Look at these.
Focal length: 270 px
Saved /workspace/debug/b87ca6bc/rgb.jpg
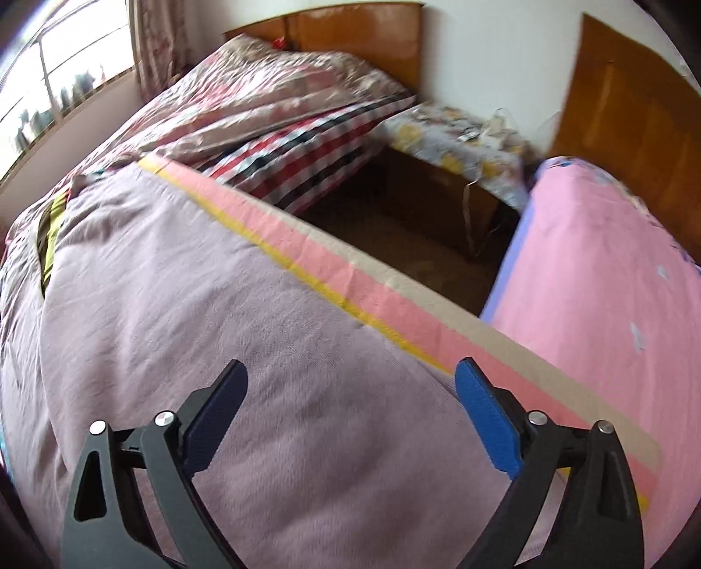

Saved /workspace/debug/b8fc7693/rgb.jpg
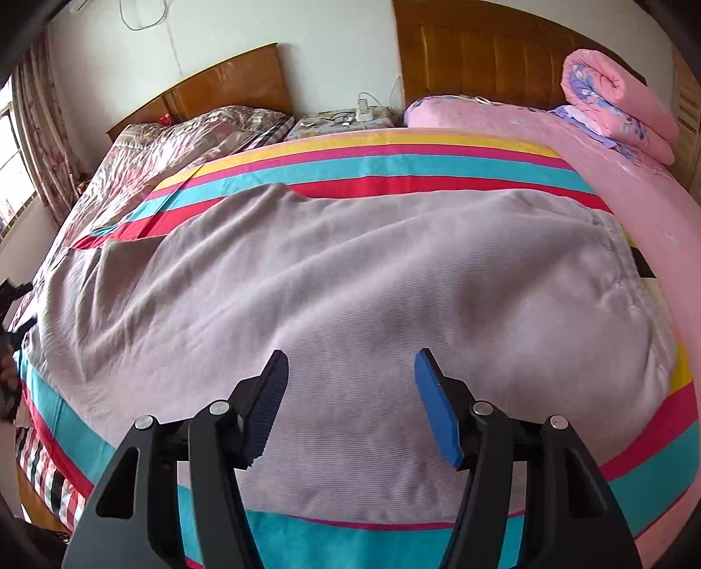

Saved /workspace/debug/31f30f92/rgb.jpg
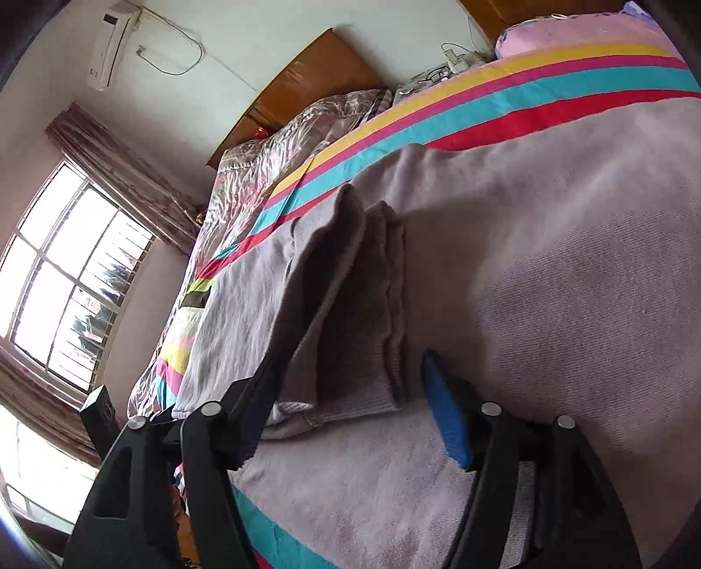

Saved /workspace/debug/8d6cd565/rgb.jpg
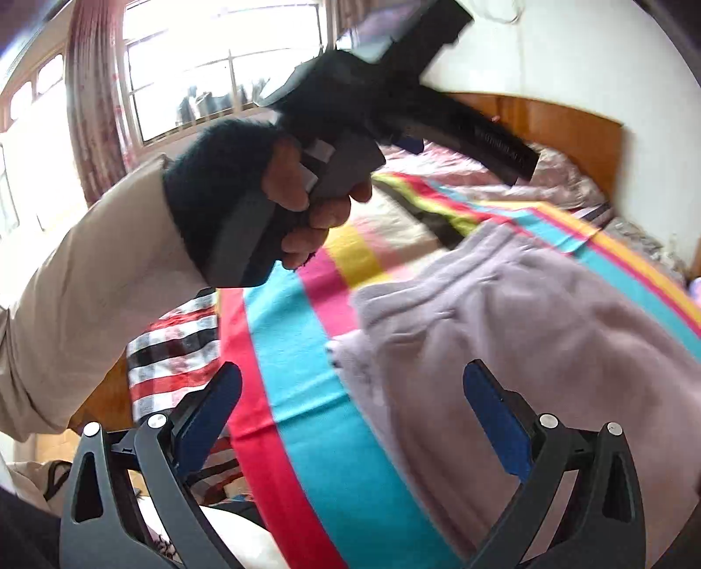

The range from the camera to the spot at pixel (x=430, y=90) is 8cm.
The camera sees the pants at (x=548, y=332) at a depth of 14cm.
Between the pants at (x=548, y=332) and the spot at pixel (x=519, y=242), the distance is 11cm.
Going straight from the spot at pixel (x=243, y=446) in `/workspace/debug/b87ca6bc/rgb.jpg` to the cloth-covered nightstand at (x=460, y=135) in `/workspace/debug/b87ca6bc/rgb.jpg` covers 98cm.
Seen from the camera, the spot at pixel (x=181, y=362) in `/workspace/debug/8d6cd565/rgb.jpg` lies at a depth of 45cm.
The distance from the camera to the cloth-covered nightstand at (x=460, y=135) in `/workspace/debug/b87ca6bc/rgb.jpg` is 76cm.
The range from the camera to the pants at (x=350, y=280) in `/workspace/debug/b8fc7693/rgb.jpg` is 19cm.
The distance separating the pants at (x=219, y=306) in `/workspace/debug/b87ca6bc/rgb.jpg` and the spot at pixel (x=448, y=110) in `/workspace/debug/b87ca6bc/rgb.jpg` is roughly 118cm.
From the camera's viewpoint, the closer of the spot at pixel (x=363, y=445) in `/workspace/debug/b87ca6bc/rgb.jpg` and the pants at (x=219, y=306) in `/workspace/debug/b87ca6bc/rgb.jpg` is the spot at pixel (x=363, y=445) in `/workspace/debug/b87ca6bc/rgb.jpg`.
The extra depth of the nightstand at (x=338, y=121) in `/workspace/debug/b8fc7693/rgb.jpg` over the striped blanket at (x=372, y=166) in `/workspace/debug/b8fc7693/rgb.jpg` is 81cm.
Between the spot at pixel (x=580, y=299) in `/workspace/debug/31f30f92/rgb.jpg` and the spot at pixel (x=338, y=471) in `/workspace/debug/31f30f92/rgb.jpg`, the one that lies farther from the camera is the spot at pixel (x=338, y=471) in `/workspace/debug/31f30f92/rgb.jpg`.
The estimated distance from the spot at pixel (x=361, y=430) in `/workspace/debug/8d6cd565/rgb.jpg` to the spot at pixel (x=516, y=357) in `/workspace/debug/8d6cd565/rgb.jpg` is 11cm.
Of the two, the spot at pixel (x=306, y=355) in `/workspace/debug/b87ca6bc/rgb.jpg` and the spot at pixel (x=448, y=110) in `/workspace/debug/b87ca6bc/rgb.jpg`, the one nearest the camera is the spot at pixel (x=306, y=355) in `/workspace/debug/b87ca6bc/rgb.jpg`.
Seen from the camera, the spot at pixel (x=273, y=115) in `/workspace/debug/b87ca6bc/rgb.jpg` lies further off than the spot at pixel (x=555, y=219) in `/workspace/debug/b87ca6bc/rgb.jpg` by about 30cm.
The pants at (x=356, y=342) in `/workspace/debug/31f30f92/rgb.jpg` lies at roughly 14cm from the camera.
